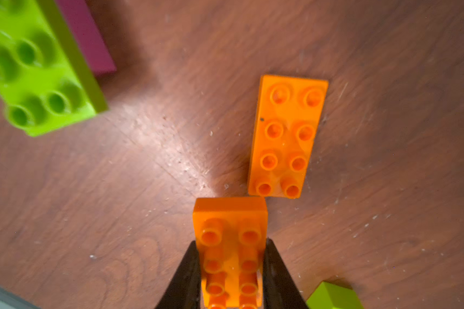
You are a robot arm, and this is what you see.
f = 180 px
Q: Across, is the orange brick at 290,102 bigger than 3 in? Yes or no?
A: No.
Q: How far is the lime-green brick at 332,299 located from the orange brick at 290,102? Round it.
A: 6 in.
Q: Checking: how far is the orange brick at 290,102 from my camera right now? Round it.
A: 3 in.
